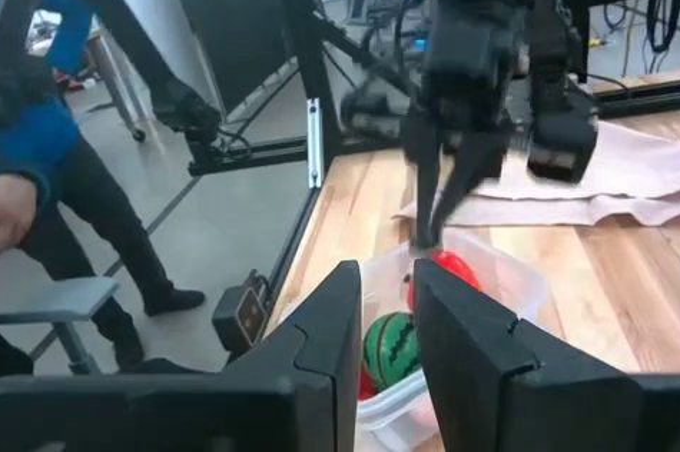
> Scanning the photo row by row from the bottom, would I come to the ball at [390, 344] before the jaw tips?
yes
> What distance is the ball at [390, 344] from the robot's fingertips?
9.9 inches
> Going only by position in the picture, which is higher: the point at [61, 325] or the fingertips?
the fingertips
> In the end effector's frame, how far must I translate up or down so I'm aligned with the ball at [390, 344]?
down: 6.5 inches
